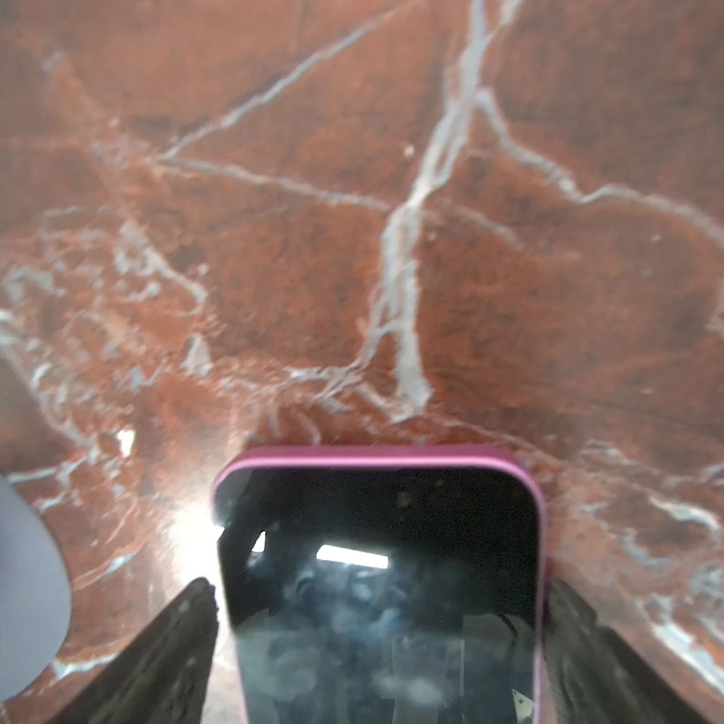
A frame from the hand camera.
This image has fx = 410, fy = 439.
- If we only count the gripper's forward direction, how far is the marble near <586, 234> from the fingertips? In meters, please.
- ~0.019 m
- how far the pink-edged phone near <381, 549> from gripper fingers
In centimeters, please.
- ~1.5 cm
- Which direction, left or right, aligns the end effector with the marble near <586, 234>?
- Right
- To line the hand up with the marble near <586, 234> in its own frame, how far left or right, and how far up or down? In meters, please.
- 0.041 m to the right; 0.074 m up
